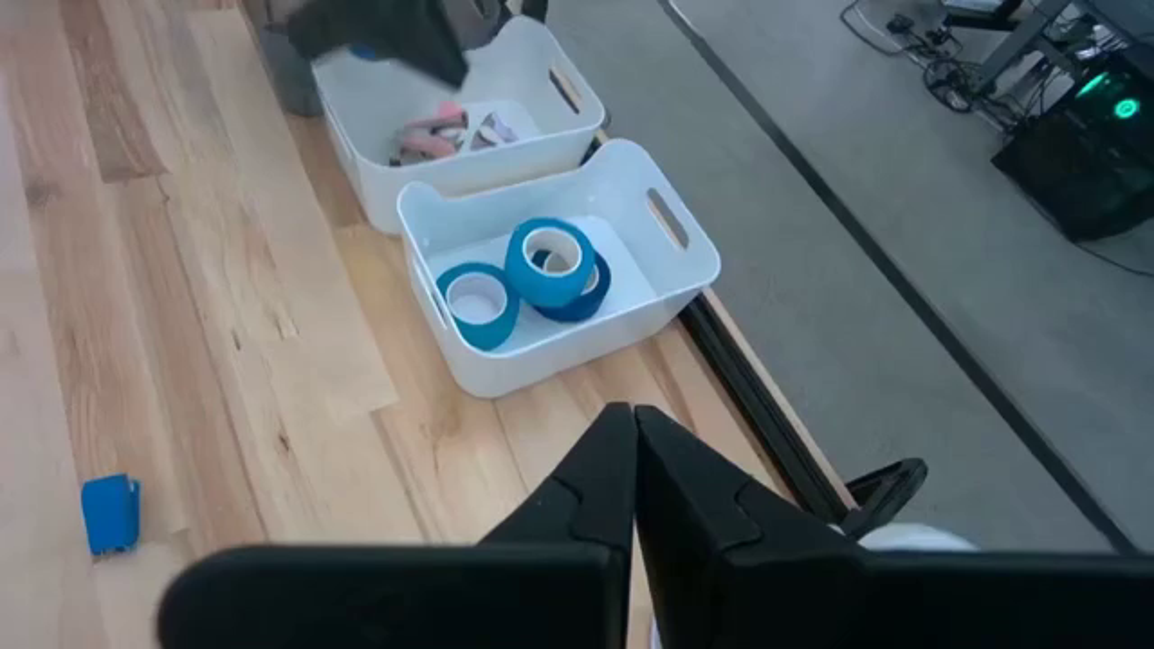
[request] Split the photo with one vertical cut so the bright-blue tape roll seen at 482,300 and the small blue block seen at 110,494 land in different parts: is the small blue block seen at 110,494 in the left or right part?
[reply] left
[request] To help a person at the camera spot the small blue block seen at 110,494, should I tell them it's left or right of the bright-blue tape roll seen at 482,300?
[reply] left
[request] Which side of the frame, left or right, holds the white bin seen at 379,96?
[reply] left
